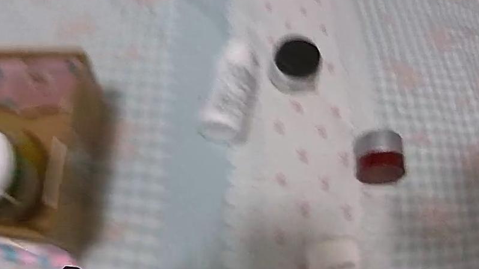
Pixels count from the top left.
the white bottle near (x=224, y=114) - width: 4.8 cm.
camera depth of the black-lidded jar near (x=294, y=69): 39.9 cm.
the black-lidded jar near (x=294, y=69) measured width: 5.1 cm.
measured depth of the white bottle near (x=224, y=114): 36.8 cm.
